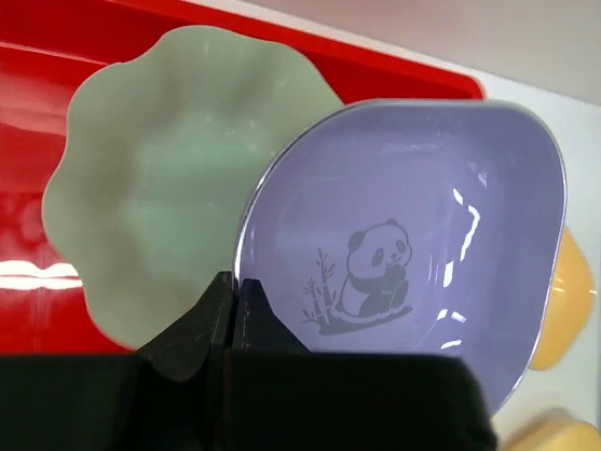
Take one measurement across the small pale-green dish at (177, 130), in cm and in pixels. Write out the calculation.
Actual size ≈ 18.8 cm
Opposite edges: (83, 281), (250, 38)
Size in the image = √((250 - 83)² + (281 - 38)²) = 295 px
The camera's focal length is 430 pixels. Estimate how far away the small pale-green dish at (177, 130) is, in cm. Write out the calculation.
Depth = focal length · actual size / size in the image = 430 · 18.8 / 295 = 27.4 cm
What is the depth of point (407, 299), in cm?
19.0
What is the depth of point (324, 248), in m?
0.169
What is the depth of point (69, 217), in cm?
24.8
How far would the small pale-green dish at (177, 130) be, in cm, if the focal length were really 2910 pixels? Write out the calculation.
Depth = focal length · actual size / size in the image = 2910 · 18.8 / 295 = 185.5 cm
